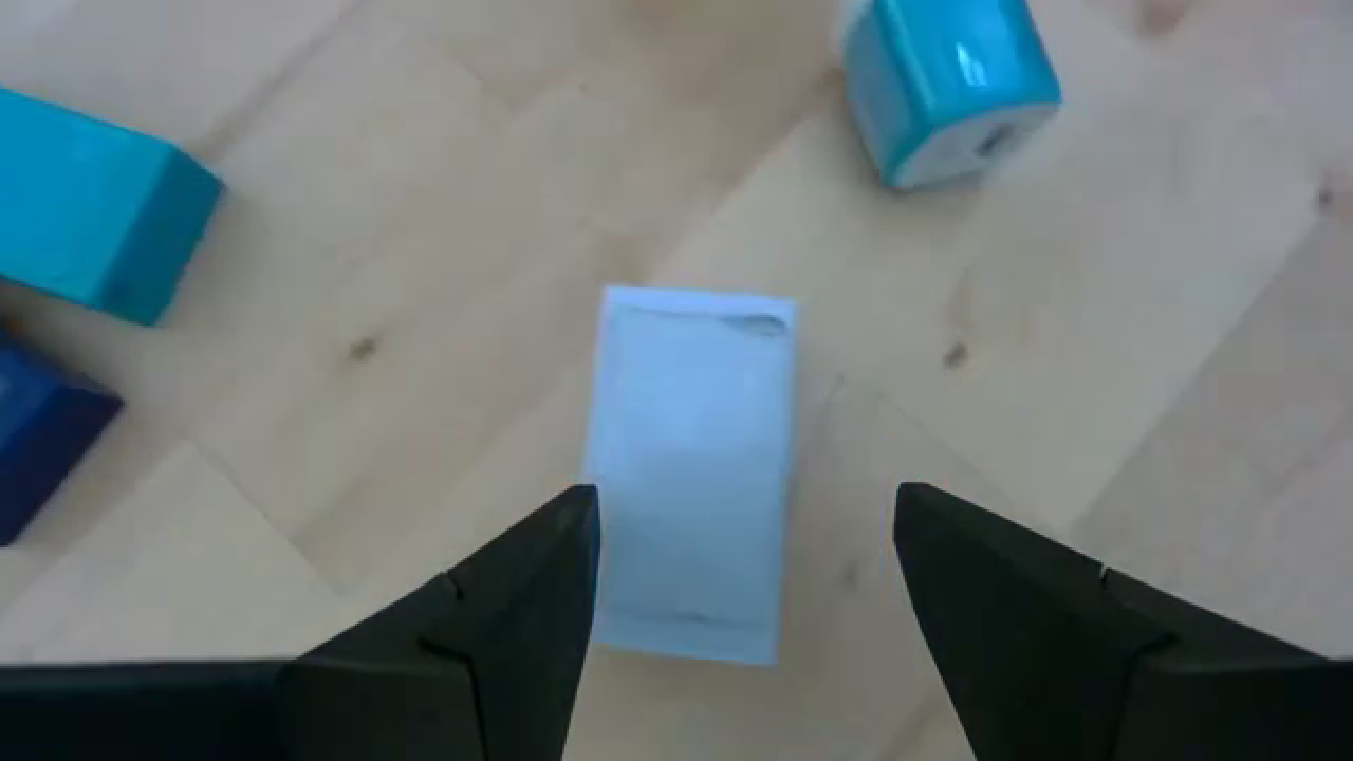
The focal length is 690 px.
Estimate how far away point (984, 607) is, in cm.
8.0
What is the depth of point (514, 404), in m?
0.149
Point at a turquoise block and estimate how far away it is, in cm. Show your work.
Position in the image: (98, 201)
Endpoints: (59, 297), (116, 125)
Apparent size = √((116 - 59)² + (297 - 125)²) = 181 px
Real size ≈ 3.6 cm
Distance = focal length · real size / apparent size = 690 · 3.6 / 181 = 13.7 cm
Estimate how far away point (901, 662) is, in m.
0.138
